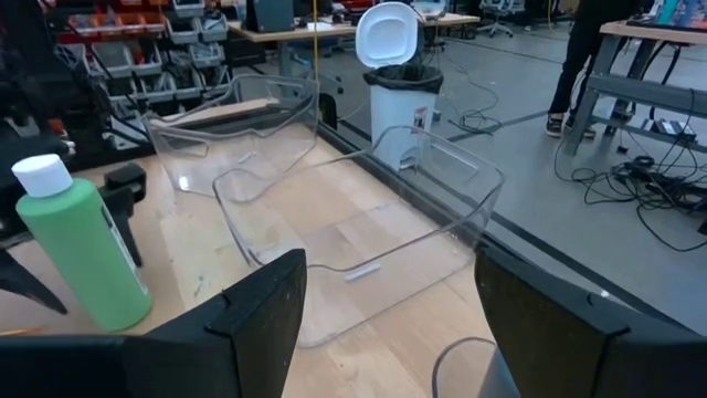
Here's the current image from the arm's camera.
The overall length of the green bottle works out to 163 mm.
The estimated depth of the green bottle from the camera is 250 mm.
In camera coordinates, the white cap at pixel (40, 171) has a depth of 244 mm.
